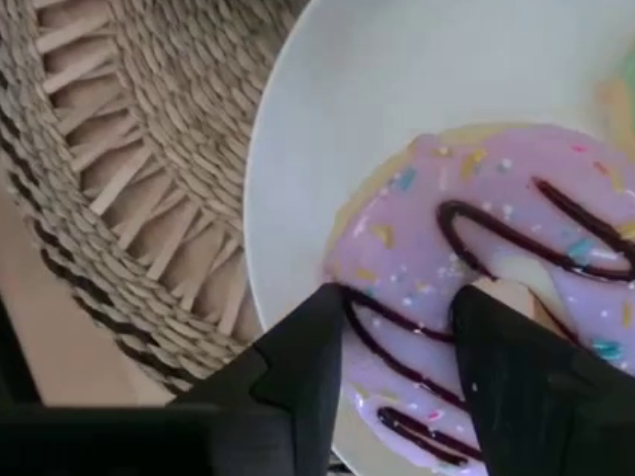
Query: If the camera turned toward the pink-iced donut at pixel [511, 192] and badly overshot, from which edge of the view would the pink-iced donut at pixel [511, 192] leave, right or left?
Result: left
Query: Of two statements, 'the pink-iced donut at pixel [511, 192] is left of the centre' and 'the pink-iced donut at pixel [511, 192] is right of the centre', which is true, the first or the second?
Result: the second
